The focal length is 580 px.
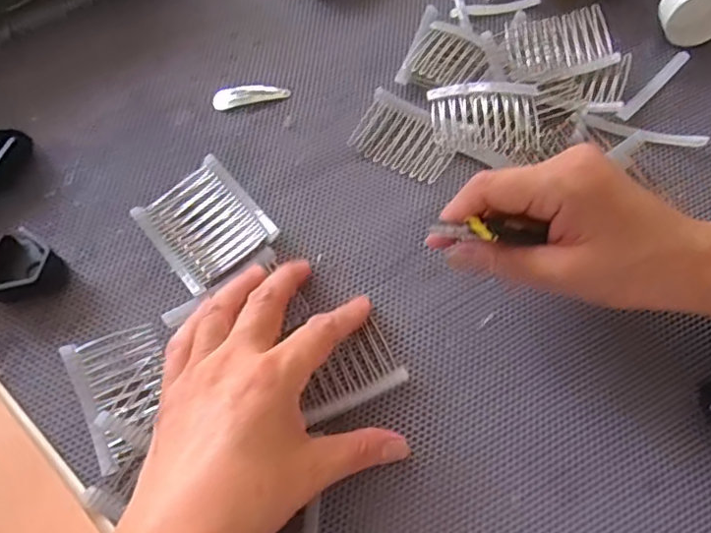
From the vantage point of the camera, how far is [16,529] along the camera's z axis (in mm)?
266

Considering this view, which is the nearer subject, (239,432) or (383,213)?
(239,432)

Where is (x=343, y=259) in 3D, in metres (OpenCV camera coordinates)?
(-0.006, -0.004, 0.327)

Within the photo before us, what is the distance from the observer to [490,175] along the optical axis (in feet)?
0.839

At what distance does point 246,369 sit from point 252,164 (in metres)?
0.150

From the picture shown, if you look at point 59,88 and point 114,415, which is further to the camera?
point 59,88

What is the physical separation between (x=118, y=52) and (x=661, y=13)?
0.357 meters

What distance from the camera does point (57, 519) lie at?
0.265m

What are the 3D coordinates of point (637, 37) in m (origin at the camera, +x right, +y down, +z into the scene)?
(0.187, -0.151, 0.379)

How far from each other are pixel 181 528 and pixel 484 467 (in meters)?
0.157

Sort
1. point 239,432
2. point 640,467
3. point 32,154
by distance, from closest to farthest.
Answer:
point 239,432 → point 640,467 → point 32,154

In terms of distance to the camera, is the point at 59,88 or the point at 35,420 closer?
the point at 35,420

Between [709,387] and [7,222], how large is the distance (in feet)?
1.254

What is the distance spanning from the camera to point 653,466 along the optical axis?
0.281m

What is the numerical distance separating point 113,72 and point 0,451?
24.5 cm

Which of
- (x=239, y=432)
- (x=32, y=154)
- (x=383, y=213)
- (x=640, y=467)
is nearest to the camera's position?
(x=239, y=432)

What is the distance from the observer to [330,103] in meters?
0.371

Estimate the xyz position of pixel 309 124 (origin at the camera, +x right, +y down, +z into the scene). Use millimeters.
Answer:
(-28, -87, 366)

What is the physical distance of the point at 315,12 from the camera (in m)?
0.407

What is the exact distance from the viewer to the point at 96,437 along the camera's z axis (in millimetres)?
290

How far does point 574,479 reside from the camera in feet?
0.956

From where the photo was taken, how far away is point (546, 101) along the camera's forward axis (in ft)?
1.170

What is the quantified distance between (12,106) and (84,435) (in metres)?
0.224
